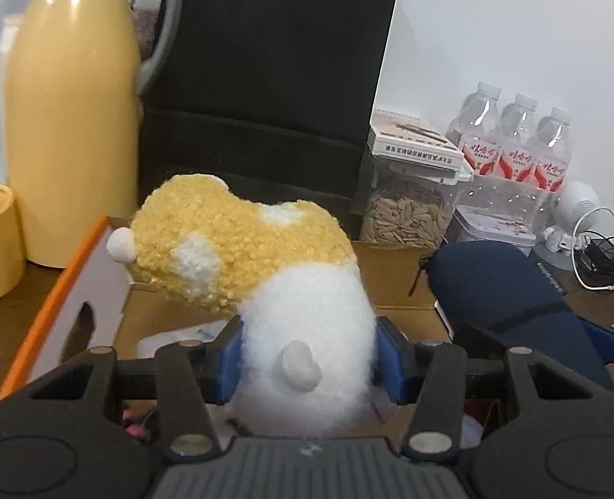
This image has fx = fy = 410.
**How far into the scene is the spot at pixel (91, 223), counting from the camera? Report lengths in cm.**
33 cm

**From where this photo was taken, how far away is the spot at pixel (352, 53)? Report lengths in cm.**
38 cm

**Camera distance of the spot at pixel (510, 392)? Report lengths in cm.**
8 cm

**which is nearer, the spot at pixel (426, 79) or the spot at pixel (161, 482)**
the spot at pixel (161, 482)

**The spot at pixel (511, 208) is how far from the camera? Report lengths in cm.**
52 cm

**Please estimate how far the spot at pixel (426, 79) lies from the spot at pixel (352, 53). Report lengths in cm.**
16 cm

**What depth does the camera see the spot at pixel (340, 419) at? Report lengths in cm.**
12 cm

